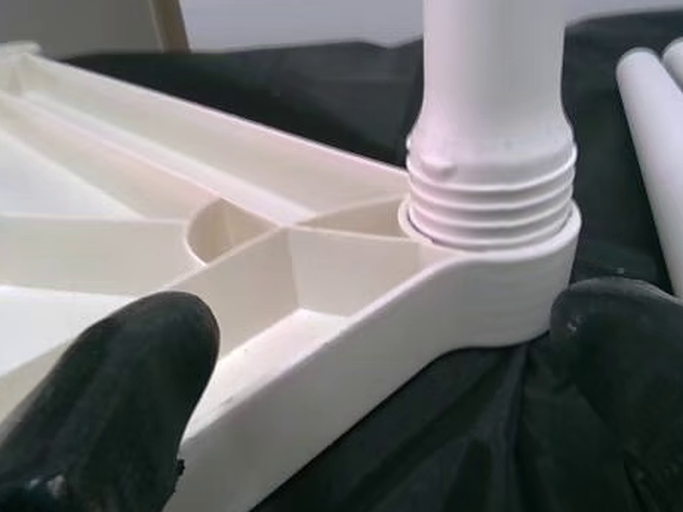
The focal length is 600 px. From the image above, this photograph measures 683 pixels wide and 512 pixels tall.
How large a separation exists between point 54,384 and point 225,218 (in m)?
0.139

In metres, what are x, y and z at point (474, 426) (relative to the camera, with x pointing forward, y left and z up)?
(0.140, -0.031, -0.040)

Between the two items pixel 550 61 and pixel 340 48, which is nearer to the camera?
pixel 550 61

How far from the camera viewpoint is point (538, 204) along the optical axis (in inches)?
5.80

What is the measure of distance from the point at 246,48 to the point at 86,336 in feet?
1.535

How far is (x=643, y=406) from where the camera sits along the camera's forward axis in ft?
0.246

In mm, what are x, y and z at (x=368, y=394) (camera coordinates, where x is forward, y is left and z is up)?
(141, -6, -33)

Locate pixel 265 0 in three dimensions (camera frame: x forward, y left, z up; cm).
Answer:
(48.3, 6.1, 20.9)

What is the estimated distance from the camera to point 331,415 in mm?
132

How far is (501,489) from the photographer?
0.412 ft

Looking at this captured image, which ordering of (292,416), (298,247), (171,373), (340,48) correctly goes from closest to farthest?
(171,373) → (292,416) → (298,247) → (340,48)

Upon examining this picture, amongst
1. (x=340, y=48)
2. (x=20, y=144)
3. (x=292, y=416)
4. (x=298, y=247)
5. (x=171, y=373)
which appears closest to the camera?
(x=171, y=373)

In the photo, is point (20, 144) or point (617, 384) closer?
point (617, 384)

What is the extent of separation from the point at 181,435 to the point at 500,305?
0.313 ft

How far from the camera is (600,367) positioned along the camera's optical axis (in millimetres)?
85

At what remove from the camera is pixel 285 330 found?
0.581 ft

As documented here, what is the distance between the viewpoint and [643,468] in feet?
0.250

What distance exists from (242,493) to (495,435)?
0.058m

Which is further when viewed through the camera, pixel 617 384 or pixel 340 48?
pixel 340 48

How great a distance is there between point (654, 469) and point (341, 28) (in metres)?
0.456

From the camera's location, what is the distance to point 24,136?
32.8 centimetres

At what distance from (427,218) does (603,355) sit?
0.079 metres

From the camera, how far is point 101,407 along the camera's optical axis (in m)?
0.064
